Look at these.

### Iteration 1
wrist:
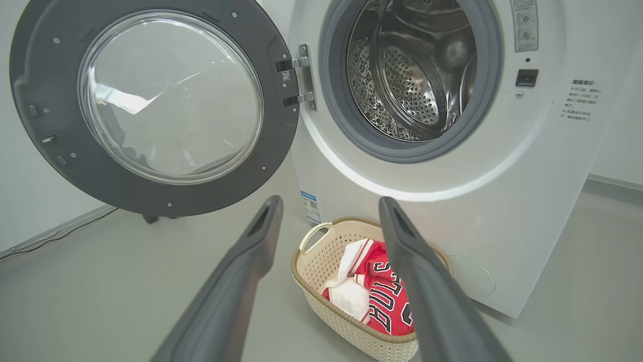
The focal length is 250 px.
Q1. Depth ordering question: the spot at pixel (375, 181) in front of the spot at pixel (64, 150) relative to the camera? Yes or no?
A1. No

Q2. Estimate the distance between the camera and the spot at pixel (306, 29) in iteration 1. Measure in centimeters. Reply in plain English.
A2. 47.7 cm from the camera.

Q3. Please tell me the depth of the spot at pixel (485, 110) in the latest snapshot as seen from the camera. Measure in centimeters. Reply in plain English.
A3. Somewhere near 36.0 cm.


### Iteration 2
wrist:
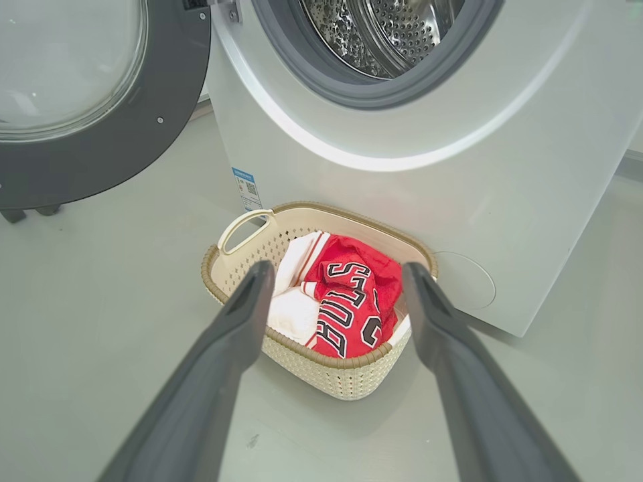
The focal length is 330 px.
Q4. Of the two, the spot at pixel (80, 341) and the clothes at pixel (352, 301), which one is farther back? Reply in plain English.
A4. It's the spot at pixel (80, 341).


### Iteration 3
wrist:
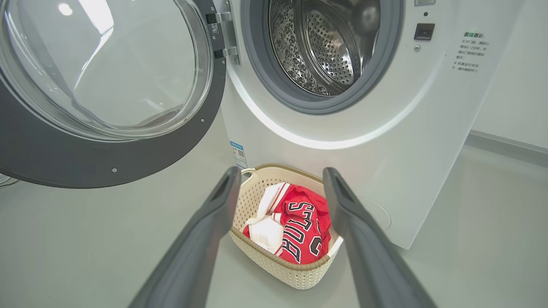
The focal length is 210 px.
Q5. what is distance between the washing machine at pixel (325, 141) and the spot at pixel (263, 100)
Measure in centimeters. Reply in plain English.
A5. It comes to 19.6 cm.

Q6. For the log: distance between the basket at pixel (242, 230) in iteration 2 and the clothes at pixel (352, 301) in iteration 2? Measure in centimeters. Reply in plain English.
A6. Estimated: 22.0 cm.

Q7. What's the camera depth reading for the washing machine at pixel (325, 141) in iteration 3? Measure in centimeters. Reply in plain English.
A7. Somewhere near 49.3 cm.

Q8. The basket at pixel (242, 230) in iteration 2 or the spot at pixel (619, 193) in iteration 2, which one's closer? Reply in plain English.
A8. The basket at pixel (242, 230) in iteration 2, I think.

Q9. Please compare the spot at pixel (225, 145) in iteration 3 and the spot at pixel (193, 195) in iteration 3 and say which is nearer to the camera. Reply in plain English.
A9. The spot at pixel (193, 195) in iteration 3, I think.

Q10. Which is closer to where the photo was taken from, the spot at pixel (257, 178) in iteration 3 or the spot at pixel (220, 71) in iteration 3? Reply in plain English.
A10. Looks like the spot at pixel (220, 71) in iteration 3.

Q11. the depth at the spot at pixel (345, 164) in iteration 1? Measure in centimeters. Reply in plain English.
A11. Looks like 60.7 cm.

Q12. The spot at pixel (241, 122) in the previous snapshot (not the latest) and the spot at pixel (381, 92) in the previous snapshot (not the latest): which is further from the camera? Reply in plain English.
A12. The spot at pixel (241, 122) in the previous snapshot (not the latest) is more distant.

